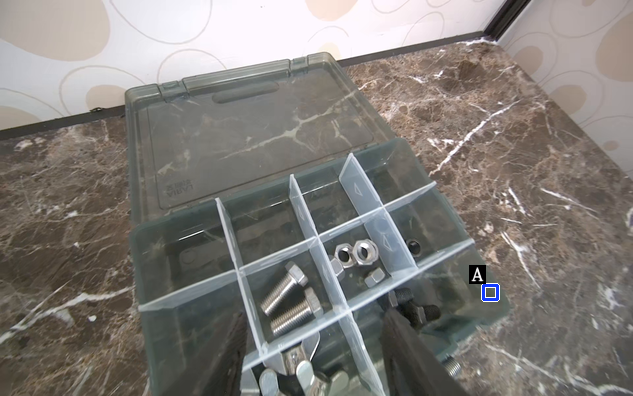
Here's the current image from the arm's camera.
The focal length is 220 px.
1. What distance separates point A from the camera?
22.0 cm.
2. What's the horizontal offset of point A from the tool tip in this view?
Best guess: 17.5 cm to the right.
